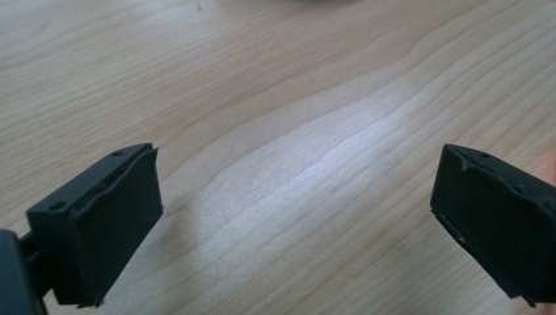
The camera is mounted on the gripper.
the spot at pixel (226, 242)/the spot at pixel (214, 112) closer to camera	spot at pixel (226, 242)
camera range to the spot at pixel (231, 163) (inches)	4.6
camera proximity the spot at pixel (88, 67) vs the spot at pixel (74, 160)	spot at pixel (74, 160)
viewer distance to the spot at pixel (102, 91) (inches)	5.1
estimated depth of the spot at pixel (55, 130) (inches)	4.8
